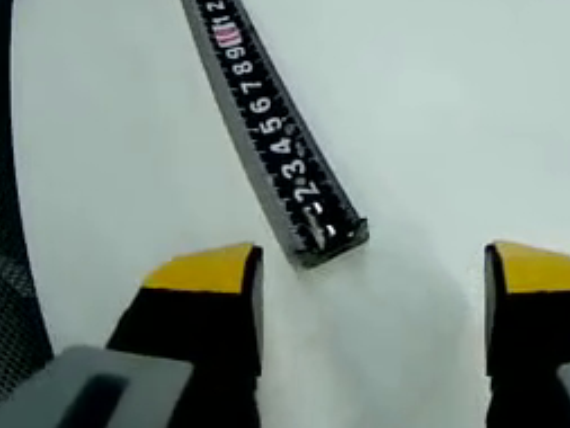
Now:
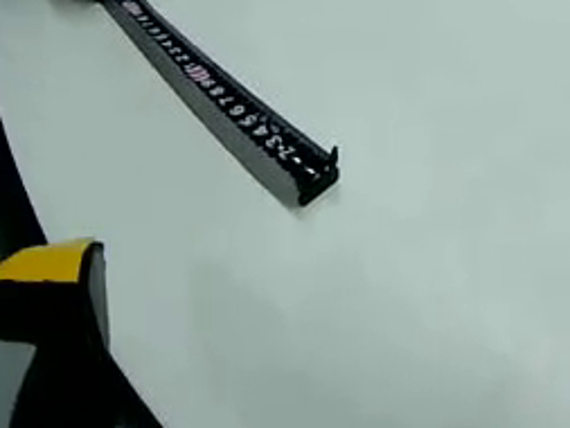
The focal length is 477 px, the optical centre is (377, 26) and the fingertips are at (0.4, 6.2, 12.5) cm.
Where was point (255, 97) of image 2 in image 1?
[285, 91]
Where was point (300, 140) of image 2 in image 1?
[327, 179]
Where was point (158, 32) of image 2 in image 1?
out of view
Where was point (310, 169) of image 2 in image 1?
[330, 226]
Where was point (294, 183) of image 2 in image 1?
[301, 243]
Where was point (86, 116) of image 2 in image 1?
[94, 63]
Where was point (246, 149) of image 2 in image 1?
[257, 170]
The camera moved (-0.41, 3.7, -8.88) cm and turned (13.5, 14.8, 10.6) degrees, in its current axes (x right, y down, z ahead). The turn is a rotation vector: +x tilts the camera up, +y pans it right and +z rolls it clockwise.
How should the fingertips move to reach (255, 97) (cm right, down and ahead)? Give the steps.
Match in image 1: (285, 91)
Lens distortion: small
Without the rotation = (285, 91) rotated by (-13.5, -14.8, -10.6) degrees = (163, 255)
Parallax in y = 255 − 97 = 158 px
Pixels from centre = 255 − 26 = 229 px
Depth = (focal length × move down − pixels from centre × move ahead) / parallax = (477 × 3.7 − 229 × (-8.88)) / 158 = (1764.9 − (-2033.52)) / 158 = 3798.42 / 158 = 24.0 cm
Right of the camera ≈ -6.3 cm
Down from the camera ≈ 3.7 cm
Offset = (right, down, depth) − fingertips = (-6.3, 3.7, 24.0) − (0.4, 6.2, 12.5) = (-6.7, -2.5, 11.5) cm
Between the fingers? no
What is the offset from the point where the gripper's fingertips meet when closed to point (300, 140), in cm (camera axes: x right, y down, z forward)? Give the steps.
Match in image 1: (327, 179)
Lens distortion: small
Without the rotation = (327, 179) rotated by (-13.5, -14.8, -10.6) degrees = (229, 351)
Parallax in y = 351 − 140 = 211 px
Pixels from centre = 351 − 26 = 325 px
Depth = (focal length × move down − pixels from centre × move ahead) / parallax = (477 × 3.7 − 325 × (-8.88)) / 211 = (1764.9 − (-2886)) / 211 = 4650.9 / 211 = 22.0 cm
Right of the camera ≈ -3.6 cm
Down from the camera ≈ 5.4 cm
Offset = (right, down, depth) − fingertips = (-3.6, 5.4, 22.0) − (0.4, 6.2, 12.5) = (-4.0, -0.8, 9.5) cm
Between the fingers? no
